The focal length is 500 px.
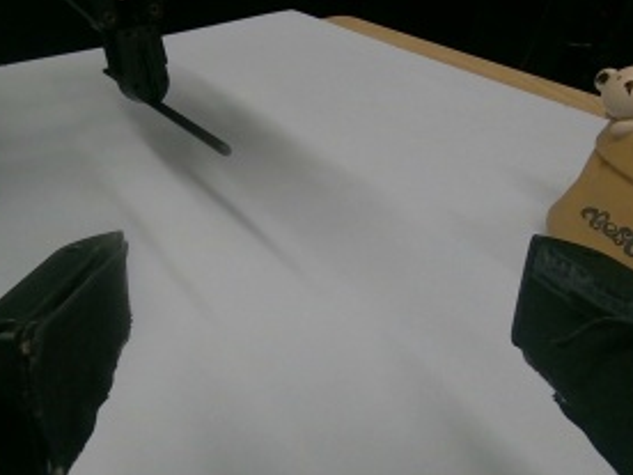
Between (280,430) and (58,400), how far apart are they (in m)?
0.142

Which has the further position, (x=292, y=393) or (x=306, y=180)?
(x=306, y=180)

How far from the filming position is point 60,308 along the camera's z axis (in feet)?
0.215

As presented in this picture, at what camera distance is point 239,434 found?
0.192m

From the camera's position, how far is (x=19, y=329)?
5.9 centimetres

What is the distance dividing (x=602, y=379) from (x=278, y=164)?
0.298m

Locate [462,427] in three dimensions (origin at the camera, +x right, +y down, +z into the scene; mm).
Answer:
(57, 75, 201)

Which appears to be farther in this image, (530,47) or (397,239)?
(530,47)

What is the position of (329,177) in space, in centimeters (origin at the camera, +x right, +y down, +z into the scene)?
(0.8, -4.1, 34.5)

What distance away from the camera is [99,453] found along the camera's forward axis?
0.183 m

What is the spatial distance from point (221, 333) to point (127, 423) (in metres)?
0.057

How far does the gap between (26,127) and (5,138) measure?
0.069 ft

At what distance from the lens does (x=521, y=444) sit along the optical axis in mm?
197

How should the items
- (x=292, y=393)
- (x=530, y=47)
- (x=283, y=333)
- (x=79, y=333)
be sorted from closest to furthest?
(x=79, y=333), (x=292, y=393), (x=283, y=333), (x=530, y=47)

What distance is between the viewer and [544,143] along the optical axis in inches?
15.57

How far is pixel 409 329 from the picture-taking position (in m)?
0.240

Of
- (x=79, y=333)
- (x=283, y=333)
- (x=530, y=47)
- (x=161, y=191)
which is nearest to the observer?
(x=79, y=333)

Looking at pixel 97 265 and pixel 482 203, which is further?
pixel 482 203

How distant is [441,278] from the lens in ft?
0.882

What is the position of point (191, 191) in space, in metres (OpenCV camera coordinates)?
(-0.083, -0.030, 0.325)

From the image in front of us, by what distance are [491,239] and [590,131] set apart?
0.187 meters

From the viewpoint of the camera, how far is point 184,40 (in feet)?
1.881

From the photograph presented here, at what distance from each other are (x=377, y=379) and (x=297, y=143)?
217mm
